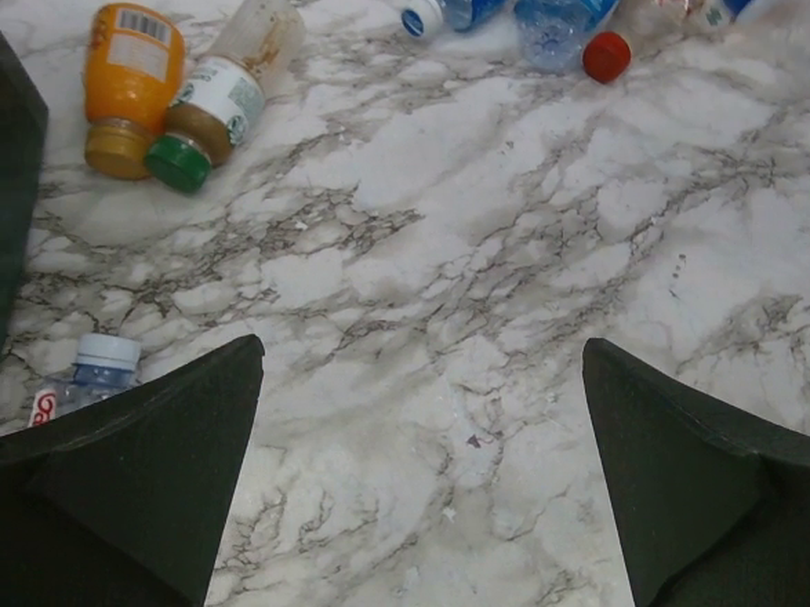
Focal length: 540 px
> Could you work out how far sideways the hand must move to line up with the blue-capped bottle at <566, 3>? Answer in a sentence.
Lining my fingers up with the blue-capped bottle at <566, 3> takes a sideways move of 0.113 meters right.
> What is the forward (approach-axis) distance from the jaw tips to the blue-capped bottle at <566, 3>? Answer in a sentence.
To be level with the blue-capped bottle at <566, 3>, the gripper must still advance 0.409 meters.
> how much left or right till im lined up with the orange bottle at <133, 76>
Answer in a sentence.
For the fingers to line up with the orange bottle at <133, 76>, the hand should shift 0.207 meters left.
> The orange bottle at <133, 76>: how far in front of the fingers, along the direction the hand points? Answer in a sentence.
Along where the gripper points, the separation between its tips and the orange bottle at <133, 76> is 0.262 meters.
